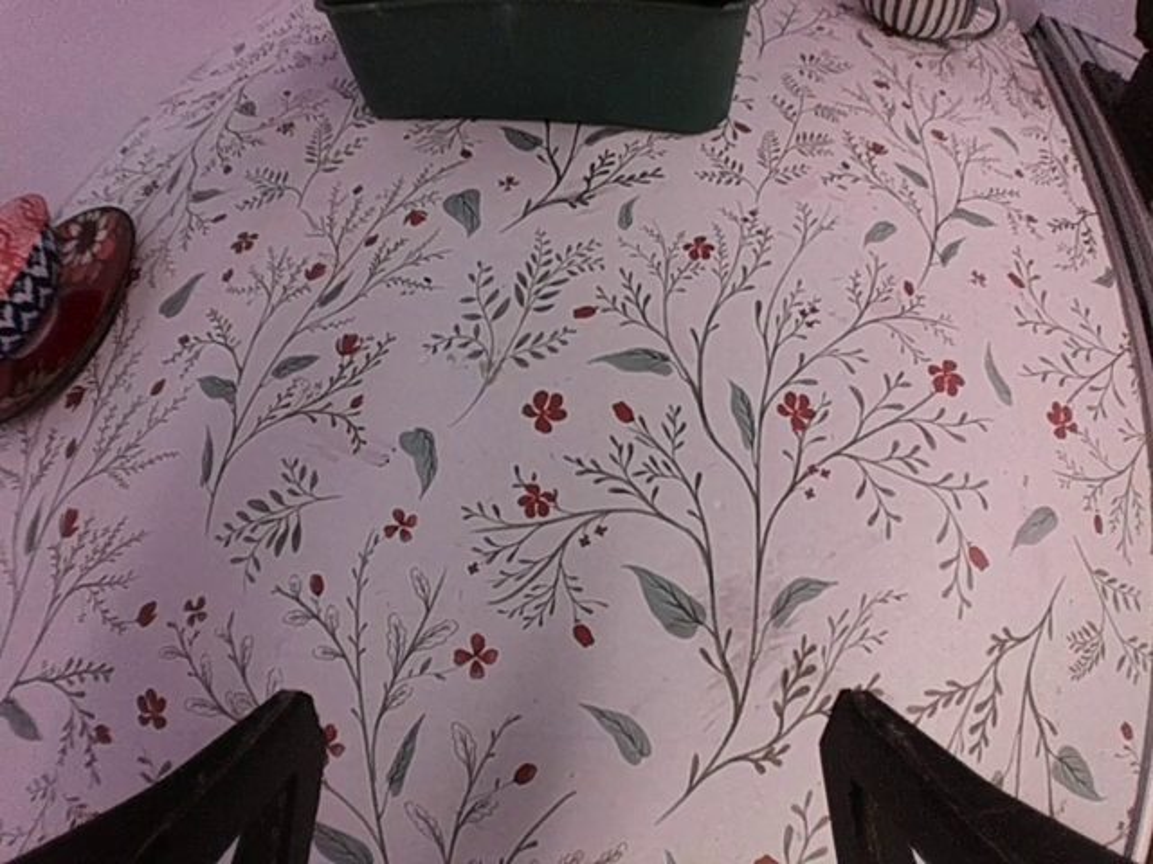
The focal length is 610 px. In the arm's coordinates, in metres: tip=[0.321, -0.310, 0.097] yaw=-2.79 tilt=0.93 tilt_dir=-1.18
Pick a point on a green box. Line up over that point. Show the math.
Green box: at (543, 62)
Going straight down, the gripper lands at: (589, 727)
Offset right in the image ≈ -0.017 m
Offset up in the image ≈ 0.288 m
Image right, in the arm's axes = (cos(yaw), sin(yaw)) = (cos(-2.79), sin(-2.79)) = (-0.939, -0.344)
Image up, in the arm's axes = (-sin(yaw), cos(yaw)) = (0.344, -0.939)
Move = offset right * image right + offset up * image up = -0.017 * (-0.939, -0.344) + 0.288 * (0.344, -0.939) = (0.115, -0.265) m
New position = tip + move = (0.321, -0.310) + (0.115, -0.265) = (0.436, -0.575) m
Distance to move = sqrt(0.115^2 + (-0.265)^2) = 0.289 m
Lined up before moving (within 0.02 m)? 0.289 >= 0.02, so no
